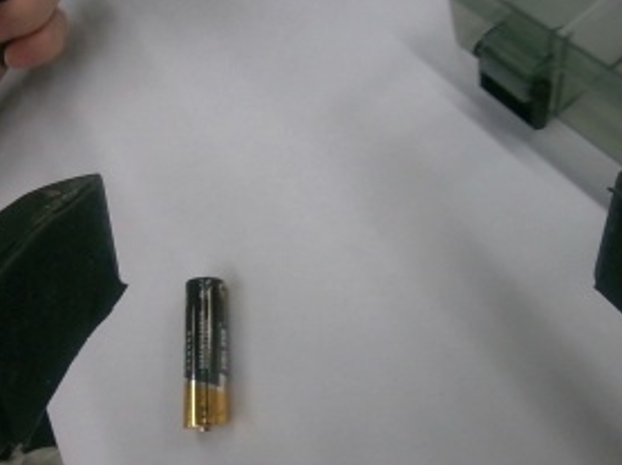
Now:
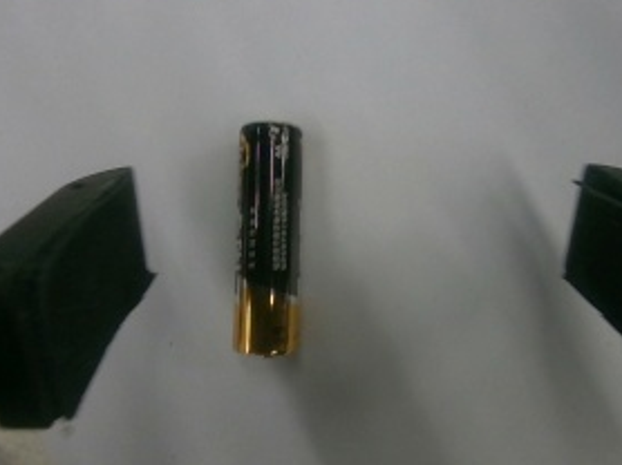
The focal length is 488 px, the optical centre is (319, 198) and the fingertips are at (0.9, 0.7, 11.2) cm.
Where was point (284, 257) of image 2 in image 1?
[208, 359]
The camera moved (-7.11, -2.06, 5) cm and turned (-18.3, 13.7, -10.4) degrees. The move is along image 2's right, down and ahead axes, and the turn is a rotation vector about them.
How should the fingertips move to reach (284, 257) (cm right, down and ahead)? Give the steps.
In image 1: (208, 359)
Lens distortion: small
With the camera's turn undone = (208, 359) rotated by (18.3, -13.7, 10.4) degrees = (69, 170)
Parallax in x = 69 - 284 = -215 px
Pixels from centre = 69 - 319 = -250 px
Depth = (focal length * move right - pixels from centre * move ahead) / parallax = (488 * (-7.11) - (-250) * 5) / (-215) = (-3469.68 - (-1250)) / (-215) = -2219.68 / (-215) = 10.3 cm
Right of the camera = (x - centre x) * depth / focal length = (284 - 319) * 10.3 / 488 = -0.7 cm
Down from the camera = (y - centre y) * depth / focal length = (257 - 198) * 10.3 / 488 = 1.2 cm
From the fingertips = (right, down, depth) - fingertips = (-0.7, 1.2, 10.3) - (0.9, 0.7, 11.2) = (-1.6, 0.5, -0.9) cm
If I closed now, would that point be between the fingertips? yes
